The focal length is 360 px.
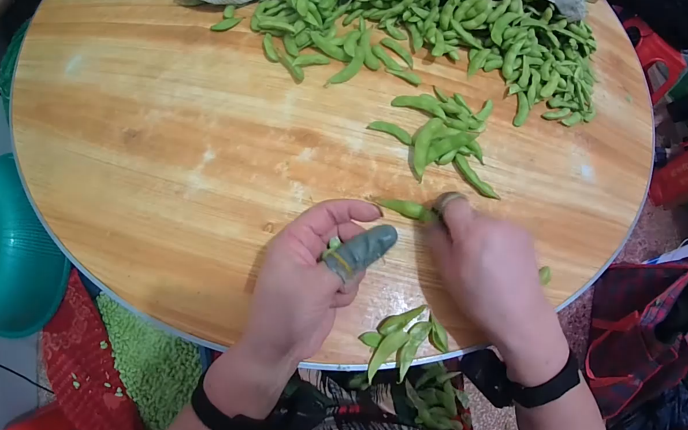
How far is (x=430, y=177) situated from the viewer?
34.0 centimetres

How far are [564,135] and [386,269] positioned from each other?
29.5 cm

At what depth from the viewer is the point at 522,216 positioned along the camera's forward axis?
34.1 centimetres

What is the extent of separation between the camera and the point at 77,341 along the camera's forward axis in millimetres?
563

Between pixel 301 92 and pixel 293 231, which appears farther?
pixel 301 92

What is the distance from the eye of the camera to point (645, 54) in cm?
104.5

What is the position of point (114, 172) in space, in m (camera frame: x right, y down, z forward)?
(-0.235, -0.042, 0.305)

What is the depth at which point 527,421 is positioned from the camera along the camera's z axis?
0.828ft

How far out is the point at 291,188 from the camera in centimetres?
32.1

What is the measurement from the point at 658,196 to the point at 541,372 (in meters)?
1.656

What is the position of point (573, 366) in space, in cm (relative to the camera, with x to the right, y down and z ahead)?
(18.8, 12.8, 23.0)

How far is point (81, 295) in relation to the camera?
1.958 ft

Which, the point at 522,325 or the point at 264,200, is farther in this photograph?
the point at 264,200

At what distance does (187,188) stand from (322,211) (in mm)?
141

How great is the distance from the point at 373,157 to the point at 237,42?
21.1 centimetres

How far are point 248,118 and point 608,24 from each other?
72.8cm

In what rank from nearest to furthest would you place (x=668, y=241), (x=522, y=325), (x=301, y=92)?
(x=522, y=325), (x=301, y=92), (x=668, y=241)

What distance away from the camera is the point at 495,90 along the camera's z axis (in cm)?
38.4

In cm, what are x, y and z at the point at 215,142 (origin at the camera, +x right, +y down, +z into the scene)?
(-12.7, -7.0, 32.7)

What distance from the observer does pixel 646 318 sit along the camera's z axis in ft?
2.272

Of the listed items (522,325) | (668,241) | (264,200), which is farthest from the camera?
(668,241)

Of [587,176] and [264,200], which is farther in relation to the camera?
[587,176]

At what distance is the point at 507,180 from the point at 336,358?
0.251m
